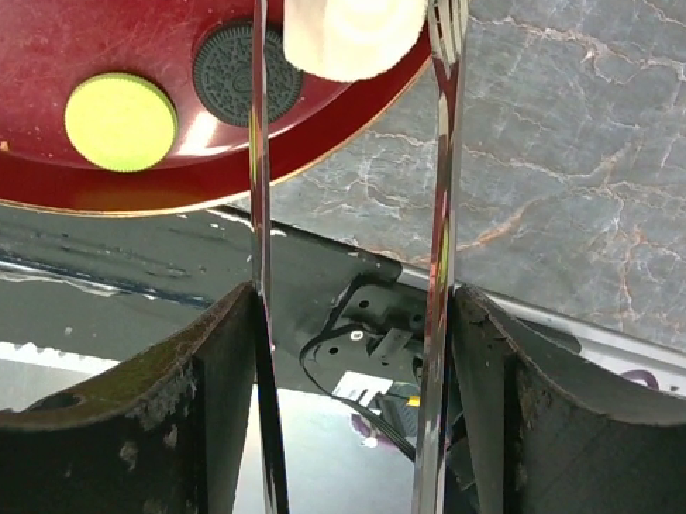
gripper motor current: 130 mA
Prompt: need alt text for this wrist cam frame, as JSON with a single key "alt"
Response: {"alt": "Robot gripper view of shiny metal utensils over a red plate holding a black round cookie, a yellow-green disc and a cream-coloured item"}

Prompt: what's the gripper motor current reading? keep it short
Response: 130 mA

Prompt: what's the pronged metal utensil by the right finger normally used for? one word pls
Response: Eating

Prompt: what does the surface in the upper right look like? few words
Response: grey marble with pale veins

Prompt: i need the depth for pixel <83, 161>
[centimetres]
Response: 24.9 cm

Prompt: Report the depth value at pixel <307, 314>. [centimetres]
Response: 34.0 cm

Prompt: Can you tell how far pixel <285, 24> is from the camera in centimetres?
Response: 22.0 cm

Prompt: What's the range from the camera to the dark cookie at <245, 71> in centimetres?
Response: 23.1 cm

